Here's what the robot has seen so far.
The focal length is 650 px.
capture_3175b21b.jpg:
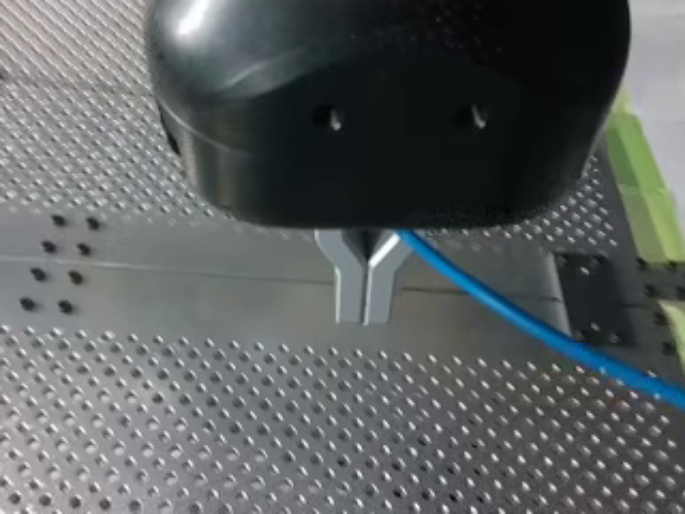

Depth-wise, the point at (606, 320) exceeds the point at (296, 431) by 0.091 m.
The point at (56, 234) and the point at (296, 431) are 0.277 m apart.
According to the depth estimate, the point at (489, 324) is 0.554 m from the camera.
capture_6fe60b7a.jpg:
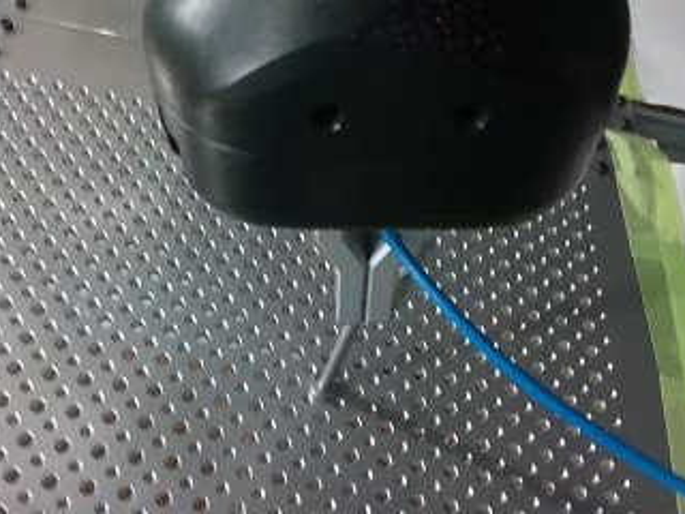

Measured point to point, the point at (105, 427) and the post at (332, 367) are 0.132 m apart.
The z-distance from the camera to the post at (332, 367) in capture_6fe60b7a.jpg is 0.367 m.
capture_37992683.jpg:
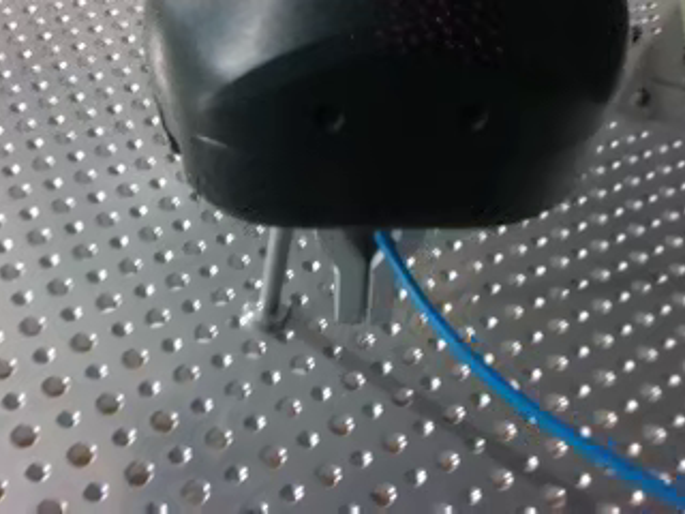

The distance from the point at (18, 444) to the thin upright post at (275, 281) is 0.103 m.
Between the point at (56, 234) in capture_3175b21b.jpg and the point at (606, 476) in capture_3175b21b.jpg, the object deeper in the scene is the point at (56, 234) in capture_3175b21b.jpg.
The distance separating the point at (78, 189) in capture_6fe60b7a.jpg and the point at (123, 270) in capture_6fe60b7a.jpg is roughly 0.072 m.
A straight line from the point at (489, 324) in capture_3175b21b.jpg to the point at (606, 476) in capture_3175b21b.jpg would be 0.144 m long.
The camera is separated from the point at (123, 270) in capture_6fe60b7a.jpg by 0.420 m.
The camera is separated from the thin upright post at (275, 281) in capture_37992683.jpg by 0.245 m.
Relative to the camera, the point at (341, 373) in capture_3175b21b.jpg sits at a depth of 0.509 m.
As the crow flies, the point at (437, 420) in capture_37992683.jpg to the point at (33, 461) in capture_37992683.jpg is 0.142 m.
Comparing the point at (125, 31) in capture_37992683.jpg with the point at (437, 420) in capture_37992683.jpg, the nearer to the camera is the point at (437, 420) in capture_37992683.jpg.
